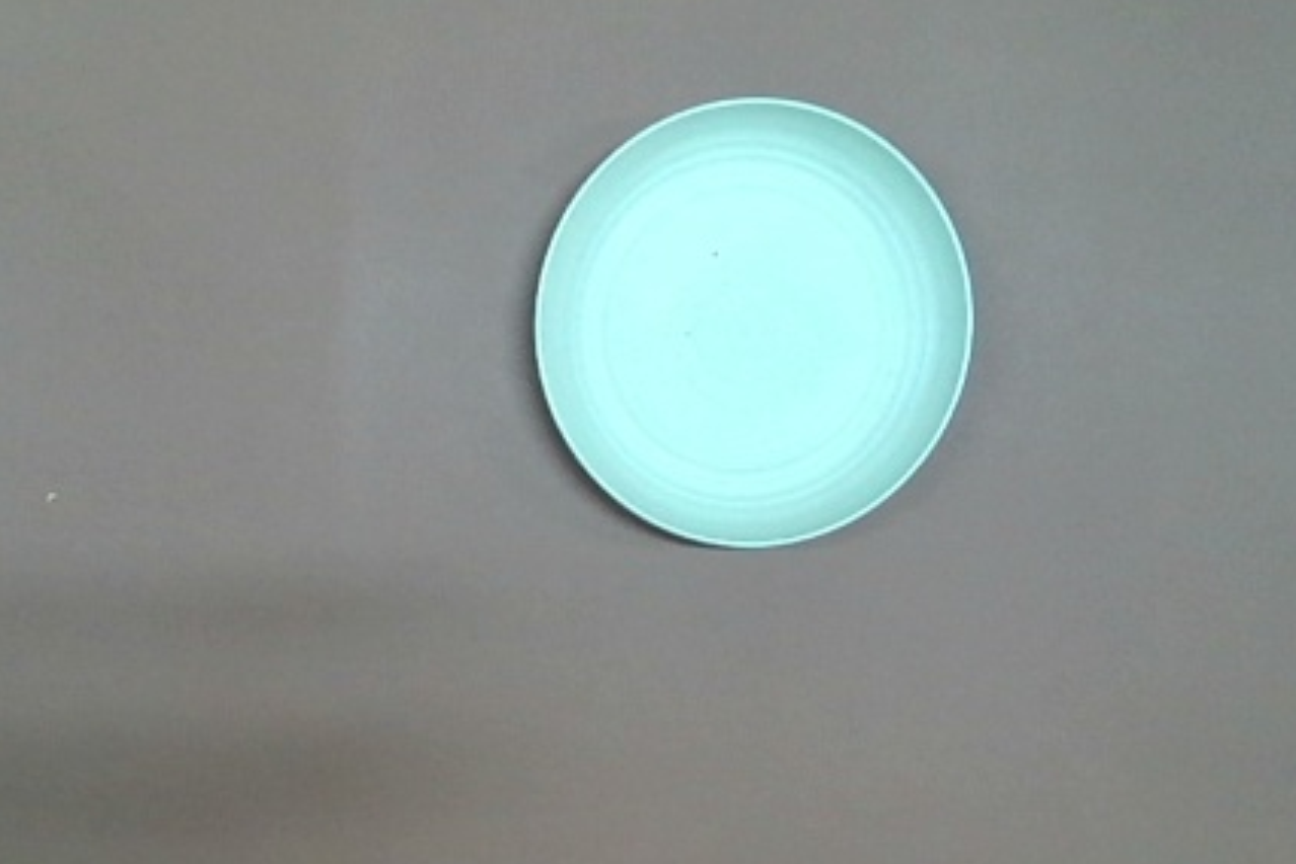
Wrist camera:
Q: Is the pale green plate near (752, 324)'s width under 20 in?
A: Yes
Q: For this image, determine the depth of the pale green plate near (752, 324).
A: 24.4 in
